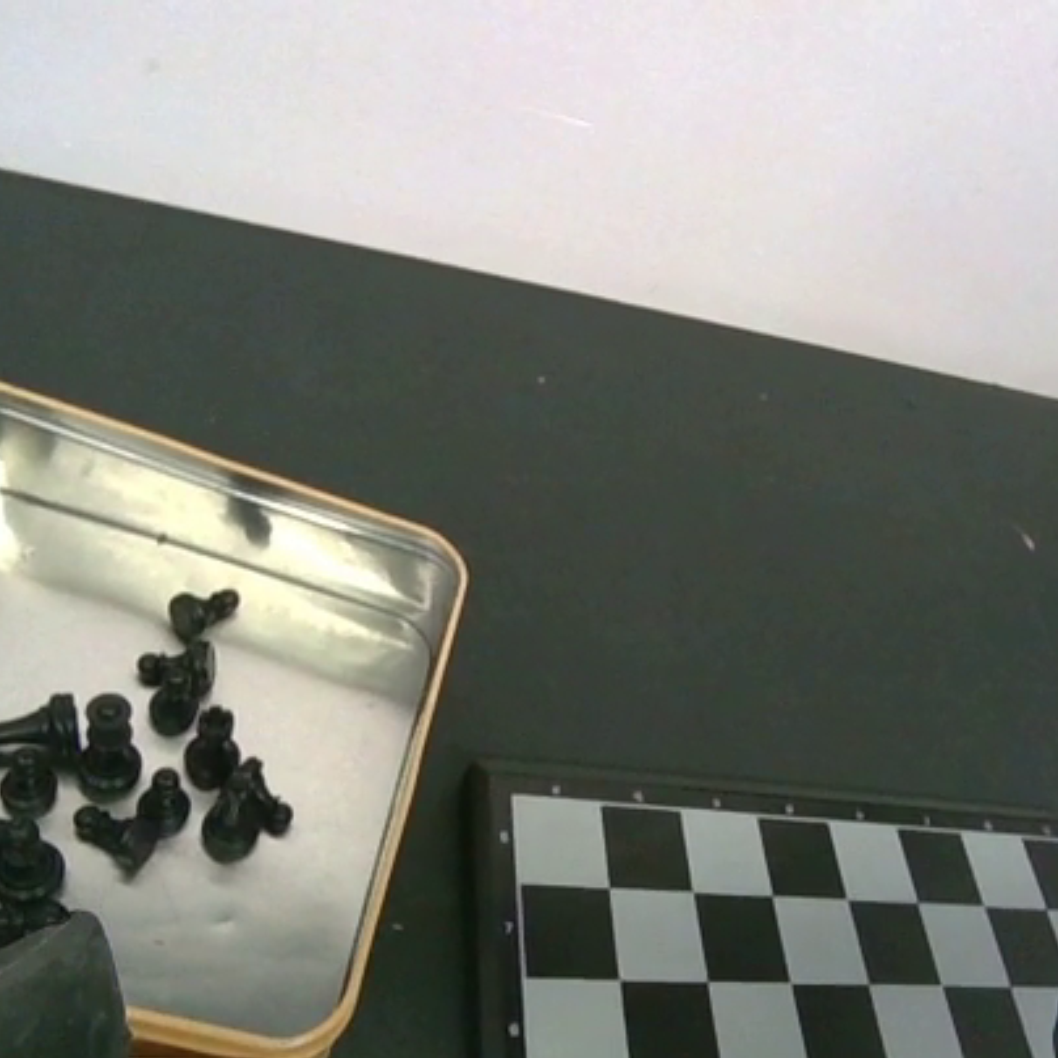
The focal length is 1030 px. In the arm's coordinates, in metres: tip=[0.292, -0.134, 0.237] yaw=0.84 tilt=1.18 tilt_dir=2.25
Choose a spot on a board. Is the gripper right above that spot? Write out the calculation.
Board: pixel (794, 944)
Spot straight below the gripper: below the image
Offset right in the image ≈ 0.155 m
Offset up in the image ≈ 0.113 m
Image right, in the arm's axes = (cos(yaw), sin(yaw)) = (cos(0.84), sin(0.84)) = (0.667, 0.745)
Image up, in the arm's axes = (-sin(yaw), cos(yaw)) = (-0.745, 0.667)
Move = offset right * image right + offset up * image up = 0.155 * (0.667, 0.745) + 0.113 * (-0.745, 0.667) = (0.019, 0.191) m
Goal = tip + move = (0.292, -0.134) + (0.019, 0.191) = (0.311, 0.057) m
Distance to move = sqrt(0.019^2 + 0.191^2) = 0.192 m
Lined up (within 0.02 m)? 0.192 >= 0.02, so no
